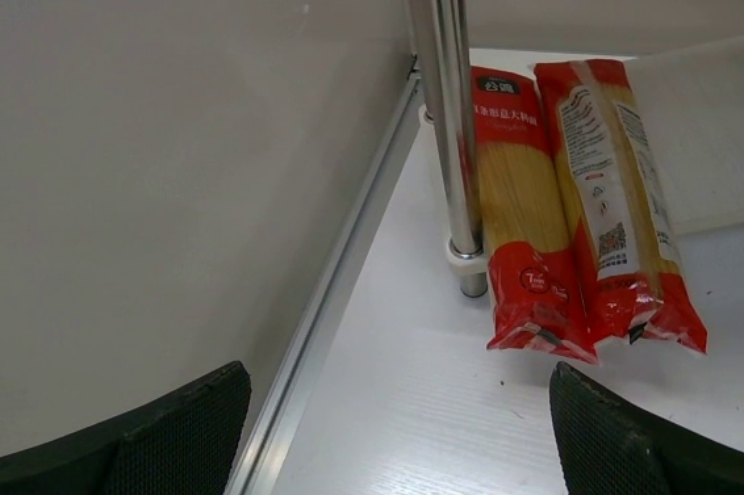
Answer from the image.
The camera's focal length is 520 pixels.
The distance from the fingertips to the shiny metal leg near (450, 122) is 19.6 centimetres.
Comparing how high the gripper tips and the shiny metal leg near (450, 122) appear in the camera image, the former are lower.
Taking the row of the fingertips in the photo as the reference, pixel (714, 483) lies below it.
